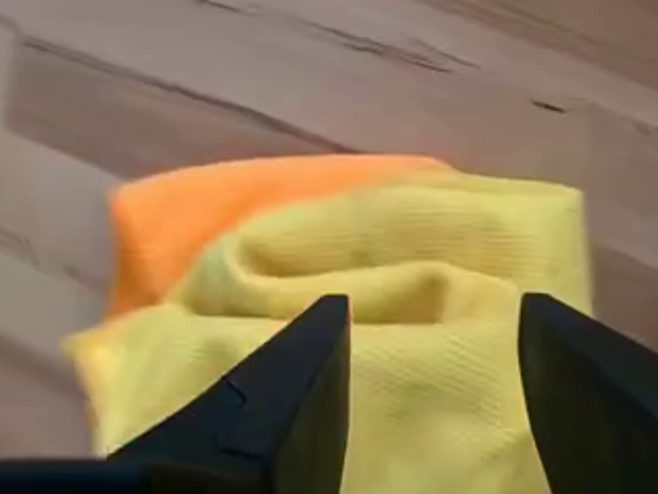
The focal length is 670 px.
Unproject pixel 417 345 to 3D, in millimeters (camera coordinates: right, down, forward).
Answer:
(22, 24, 165)

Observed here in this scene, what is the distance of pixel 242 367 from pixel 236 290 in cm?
12.3

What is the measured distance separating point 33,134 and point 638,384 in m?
0.260

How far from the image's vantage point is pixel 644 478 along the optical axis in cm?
6.6

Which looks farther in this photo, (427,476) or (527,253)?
(527,253)

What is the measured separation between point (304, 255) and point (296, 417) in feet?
0.442

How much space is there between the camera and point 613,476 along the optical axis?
2.86 inches

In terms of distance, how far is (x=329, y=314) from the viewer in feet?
0.317

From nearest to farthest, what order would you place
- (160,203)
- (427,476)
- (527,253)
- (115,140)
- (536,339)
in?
(536,339) < (427,476) < (527,253) < (160,203) < (115,140)

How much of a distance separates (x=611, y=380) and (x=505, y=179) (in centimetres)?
16.4

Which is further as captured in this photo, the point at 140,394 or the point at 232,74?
the point at 232,74

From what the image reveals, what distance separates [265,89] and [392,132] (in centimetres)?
5.0

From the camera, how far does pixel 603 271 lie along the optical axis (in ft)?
0.753

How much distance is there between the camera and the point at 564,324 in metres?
0.090

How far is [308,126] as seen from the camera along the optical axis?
0.798ft

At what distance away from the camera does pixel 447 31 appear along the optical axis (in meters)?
0.222

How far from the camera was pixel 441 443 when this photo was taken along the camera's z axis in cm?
16.6

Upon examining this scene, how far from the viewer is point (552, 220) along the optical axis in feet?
0.661

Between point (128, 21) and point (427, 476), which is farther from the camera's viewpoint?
point (128, 21)

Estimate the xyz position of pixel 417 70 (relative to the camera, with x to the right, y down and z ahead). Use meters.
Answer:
(0.031, -0.062, 0.228)

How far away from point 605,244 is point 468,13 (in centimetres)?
9.3

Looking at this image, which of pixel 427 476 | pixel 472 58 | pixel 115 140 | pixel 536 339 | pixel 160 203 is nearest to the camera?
pixel 536 339

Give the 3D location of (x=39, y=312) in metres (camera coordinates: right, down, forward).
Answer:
(-0.123, 0.028, 0.296)
